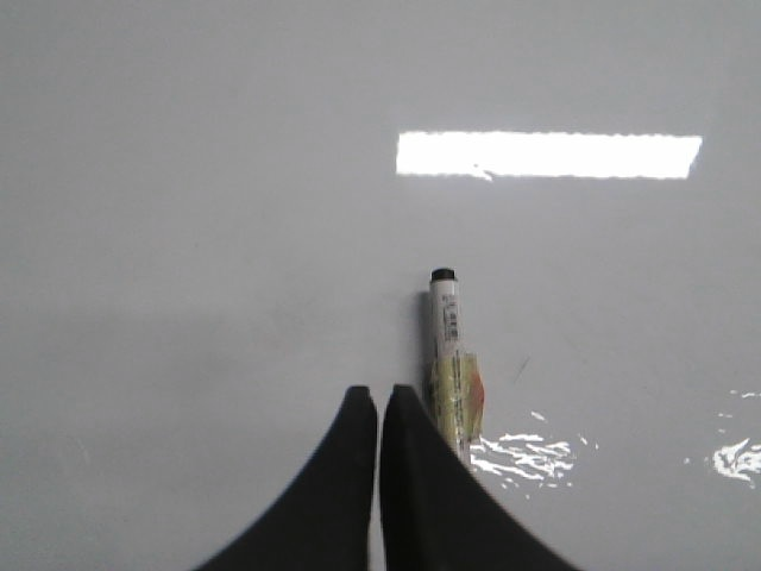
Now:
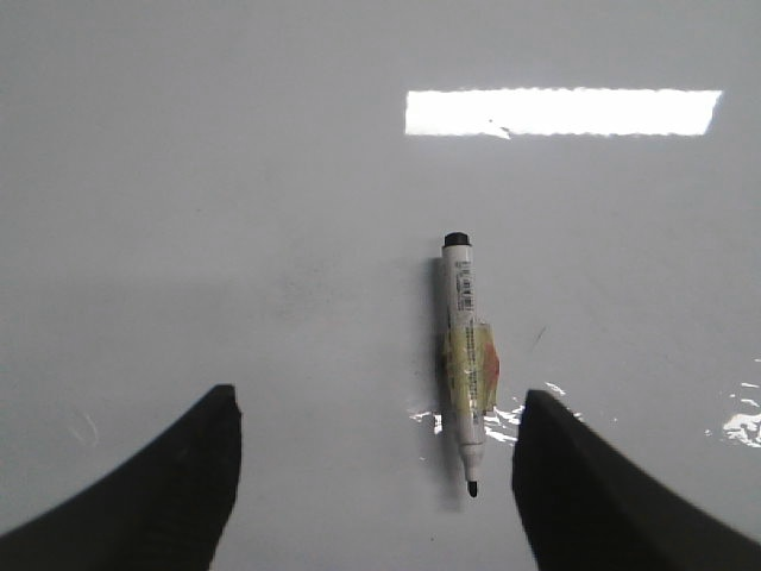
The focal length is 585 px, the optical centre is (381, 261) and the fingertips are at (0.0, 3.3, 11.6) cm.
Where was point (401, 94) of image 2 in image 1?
[392, 140]
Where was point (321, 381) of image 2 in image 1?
[311, 409]
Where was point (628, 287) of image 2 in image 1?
[608, 321]
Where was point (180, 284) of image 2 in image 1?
[175, 315]
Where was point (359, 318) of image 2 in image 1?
[350, 348]
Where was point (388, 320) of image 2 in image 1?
[377, 350]
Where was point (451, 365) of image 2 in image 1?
[438, 393]
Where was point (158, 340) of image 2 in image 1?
[152, 368]
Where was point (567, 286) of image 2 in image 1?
[550, 319]
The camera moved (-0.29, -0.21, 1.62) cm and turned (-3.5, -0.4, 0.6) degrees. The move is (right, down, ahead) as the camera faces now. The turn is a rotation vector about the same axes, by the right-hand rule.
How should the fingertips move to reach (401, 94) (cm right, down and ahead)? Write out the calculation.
In image 1: (392, 140)
Lens distortion: small
Without the rotation = (392, 140) rotated by (3.5, 0.4, -0.6) degrees = (395, 102)
Parallax in y = 102 − 94 = 8 px, too small to triangulate
Depth by eye ≈ 34.1 cm
Right of the camera = (x − centre x) × depth ÷ focal length = (401 − 381) × 34.1 ÷ 585 = 1.2 cm
Down from the camera = (y − centre y) × depth ÷ focal length = (94 − 261) × 34.1 ÷ 585 = -9.7 cm
From the fingertips = (right, down, depth) − fingertips = (1.2, -9.7, 34.1) − (0.0, 3.3, 11.6) = (1.2, -13.0, 22.5) cm
Is that point where the fingertips would close? no
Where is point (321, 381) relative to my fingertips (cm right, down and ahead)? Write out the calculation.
In image 1: (311, 409)
Lens distortion: small
Without the rotation = (311, 409) rotated by (3.5, 0.4, -0.6) degrees = (317, 372)
Parallax in y = 372 − 381 = -9 px, too small to triangulate
Depth by eye ≈ 31.1 cm
Right of the camera = (x − centre x) × depth ÷ focal length = (321 − 381) × 31.1 ÷ 585 = -3.2 cm
Down from the camera = (y − centre y) × depth ÷ focal length = (381 − 261) × 31.1 ÷ 585 = 6.4 cm
From the fingertips = (right, down, depth) − fingertips = (-3.2, 6.4, 31.1) − (0.0, 3.3, 11.6) = (-3.2, 3.1, 19.5) cm
Is that point where the fingertips would close? no
